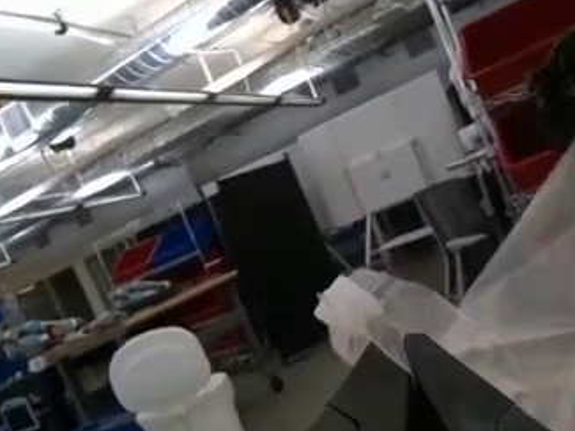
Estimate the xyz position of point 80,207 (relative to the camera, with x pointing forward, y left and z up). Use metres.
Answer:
(5.861, 1.994, 0.063)

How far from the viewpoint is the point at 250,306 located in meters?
4.549

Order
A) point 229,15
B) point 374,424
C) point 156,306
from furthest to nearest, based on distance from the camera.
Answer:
1. point 229,15
2. point 156,306
3. point 374,424

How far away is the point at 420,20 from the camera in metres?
4.790

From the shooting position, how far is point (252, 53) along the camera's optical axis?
5.097 metres

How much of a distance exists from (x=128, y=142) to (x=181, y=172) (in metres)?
0.557

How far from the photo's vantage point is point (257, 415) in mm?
3697

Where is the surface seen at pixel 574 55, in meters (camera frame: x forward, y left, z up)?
(0.410, -0.212, 0.119)

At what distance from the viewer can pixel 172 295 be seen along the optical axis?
3972mm

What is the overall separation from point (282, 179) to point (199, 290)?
1.432 m

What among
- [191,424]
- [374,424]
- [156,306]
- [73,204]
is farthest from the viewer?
[73,204]

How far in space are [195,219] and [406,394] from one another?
16.511 feet

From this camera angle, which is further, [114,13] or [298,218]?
[298,218]

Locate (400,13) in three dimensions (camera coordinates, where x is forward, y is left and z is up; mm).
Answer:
(4614, -911, 1609)

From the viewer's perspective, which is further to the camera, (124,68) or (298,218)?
(298,218)

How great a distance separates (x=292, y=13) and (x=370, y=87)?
103.3 centimetres

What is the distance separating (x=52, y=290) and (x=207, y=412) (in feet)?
10.661

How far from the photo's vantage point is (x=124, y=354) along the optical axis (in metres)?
2.510

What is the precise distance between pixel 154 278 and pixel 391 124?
239.4 cm

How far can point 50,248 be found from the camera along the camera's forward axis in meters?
5.730

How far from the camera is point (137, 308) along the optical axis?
12.398 ft

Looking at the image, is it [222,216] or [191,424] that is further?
[222,216]

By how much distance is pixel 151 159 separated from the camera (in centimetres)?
584.0
